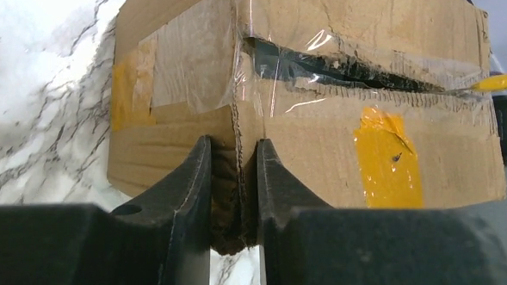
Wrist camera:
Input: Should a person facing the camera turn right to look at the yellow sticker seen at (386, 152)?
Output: no
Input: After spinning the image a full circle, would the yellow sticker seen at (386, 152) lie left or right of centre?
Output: right
